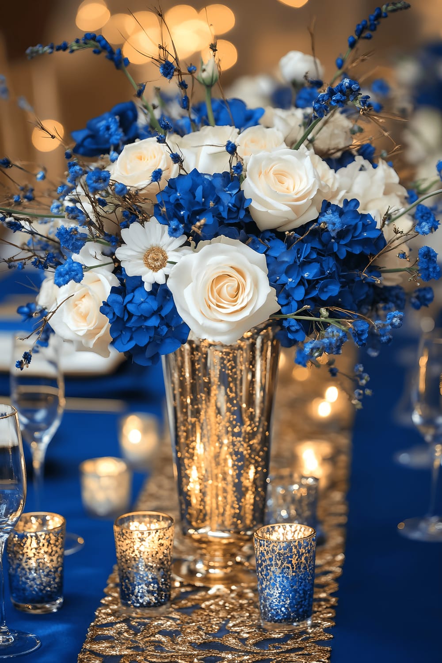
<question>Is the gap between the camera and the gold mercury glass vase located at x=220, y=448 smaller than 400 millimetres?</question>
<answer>Nope</answer>
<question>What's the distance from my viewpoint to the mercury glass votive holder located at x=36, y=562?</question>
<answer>Approximately 846 millimetres</answer>
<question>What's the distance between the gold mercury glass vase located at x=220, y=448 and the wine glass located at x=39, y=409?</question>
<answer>Approximately 177 millimetres</answer>
